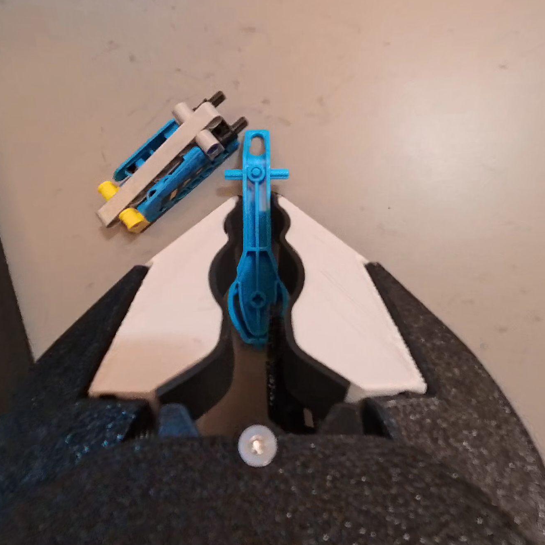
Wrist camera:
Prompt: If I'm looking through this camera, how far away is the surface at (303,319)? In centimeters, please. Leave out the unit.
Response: 8.0

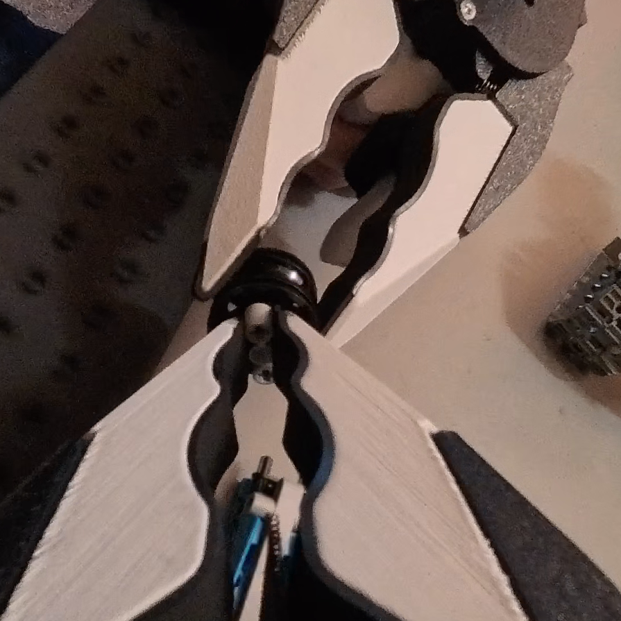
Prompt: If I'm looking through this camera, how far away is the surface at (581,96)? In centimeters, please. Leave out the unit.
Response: 44.3

